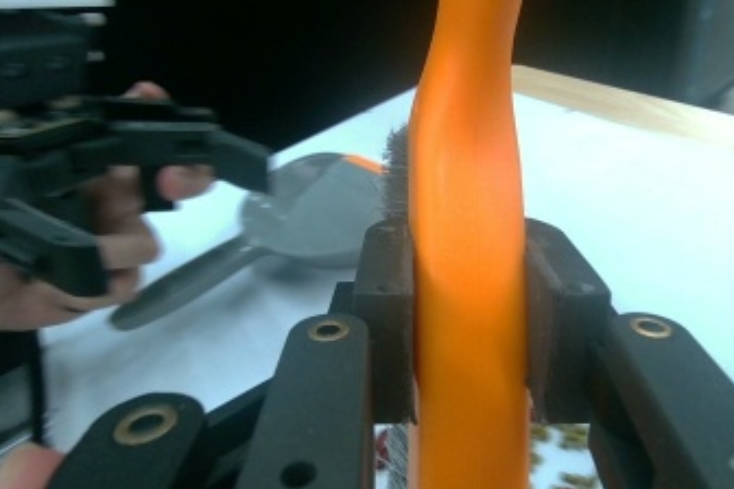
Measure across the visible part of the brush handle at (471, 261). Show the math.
True span ≈ 2.0 cm
Endpoints: (416, 262), (523, 261)
Span in the image = √((523 − 416)² + (262 − 261)²) = 107 px
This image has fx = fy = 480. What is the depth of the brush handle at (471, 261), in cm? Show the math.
Distance from the camera = focal length × true span / span in the image = 480 × 2.0 / 107 = 9.0 cm
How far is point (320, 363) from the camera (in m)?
0.06
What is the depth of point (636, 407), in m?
0.06
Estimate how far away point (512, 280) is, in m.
0.09
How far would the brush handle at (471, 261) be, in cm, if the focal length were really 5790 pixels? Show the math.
Distance from the camera = focal length × true span / span in the image = 5790 × 2.0 / 107 = 108.2 cm
